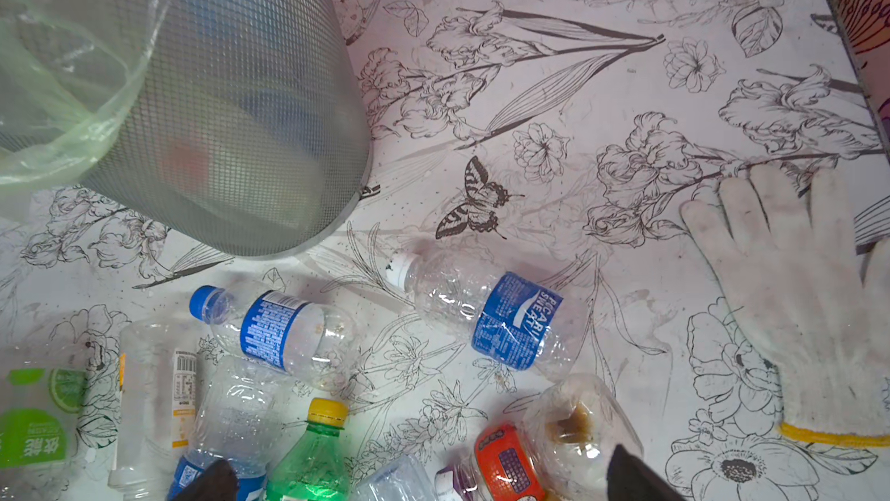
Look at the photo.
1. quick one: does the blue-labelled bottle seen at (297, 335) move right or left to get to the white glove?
right
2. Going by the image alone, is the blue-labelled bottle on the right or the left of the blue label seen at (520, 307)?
left
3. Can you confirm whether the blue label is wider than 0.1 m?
no
